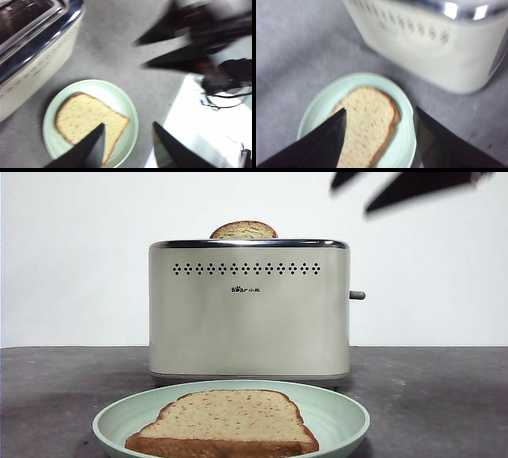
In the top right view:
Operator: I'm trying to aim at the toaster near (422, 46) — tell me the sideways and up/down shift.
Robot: right: 0.054 meters; up: 0.010 meters
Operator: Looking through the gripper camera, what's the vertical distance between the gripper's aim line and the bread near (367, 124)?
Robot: down: 0.123 meters
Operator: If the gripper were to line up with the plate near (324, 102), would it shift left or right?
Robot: left
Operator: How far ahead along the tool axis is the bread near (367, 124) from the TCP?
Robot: around 0.148 meters
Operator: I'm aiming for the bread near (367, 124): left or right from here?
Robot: left
